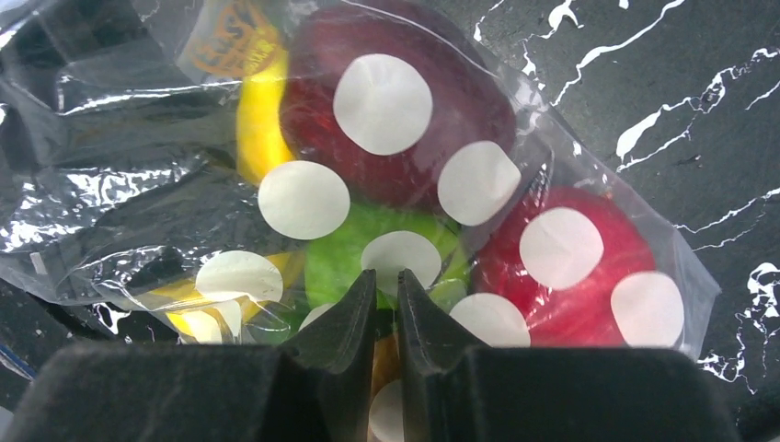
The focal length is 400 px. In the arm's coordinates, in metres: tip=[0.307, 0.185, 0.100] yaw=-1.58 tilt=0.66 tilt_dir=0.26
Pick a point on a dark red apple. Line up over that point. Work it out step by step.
Dark red apple: pixel (567, 246)
Spot straight below the gripper: (415, 222)
Offset right in the picture ≈ 0.066 m
Offset up in the picture ≈ 0.011 m (measured in the arm's xy plane; from this camera angle, the point appears below the landing spot)
Picture right, in the arm's axes = (cos(yaw), sin(yaw)) = (cos(-1.58), sin(-1.58)) = (-0.009, -1.000)
Picture up, in the arm's axes = (-sin(yaw), cos(yaw)) = (1.000, -0.009)
Move = offset right * picture right + offset up * picture up = 0.066 * (-0.009, -1.000) + 0.011 * (1.000, -0.009) = (0.010, -0.066) m
New position = tip + move = (0.307, 0.185) + (0.010, -0.066) = (0.317, 0.119) m
Distance to move = sqrt(0.010^2 + (-0.066)^2) = 0.067 m
Lined up before the move (within 0.02 m)? 0.067 >= 0.02, so no
